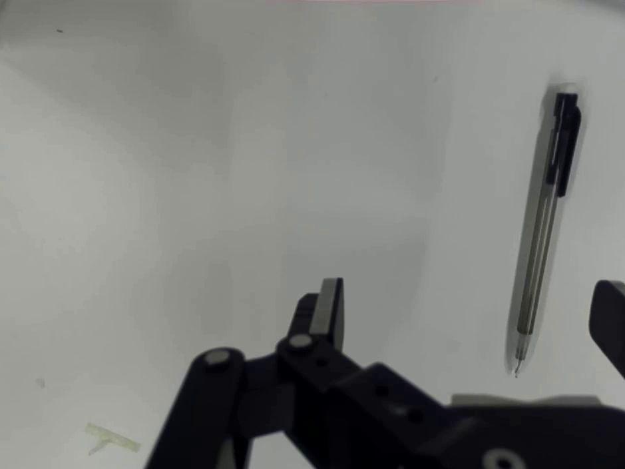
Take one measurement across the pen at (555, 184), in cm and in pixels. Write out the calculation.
Real size ≈ 13.3 cm
Edges: (526, 355), (571, 93)
Size in pixels = √((571 - 526)² + (355 - 93)²) = 266 px
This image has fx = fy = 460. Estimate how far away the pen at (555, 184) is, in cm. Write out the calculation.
Depth = focal length · real size / size in pixels = 460 · 13.3 / 266 = 23.0 cm
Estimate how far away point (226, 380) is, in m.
0.100
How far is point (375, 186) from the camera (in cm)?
22.0
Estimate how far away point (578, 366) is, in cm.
24.6
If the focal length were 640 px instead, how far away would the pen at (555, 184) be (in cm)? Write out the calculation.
Depth = focal length · real size / size in pixels = 640 · 13.3 / 266 = 32.0 cm
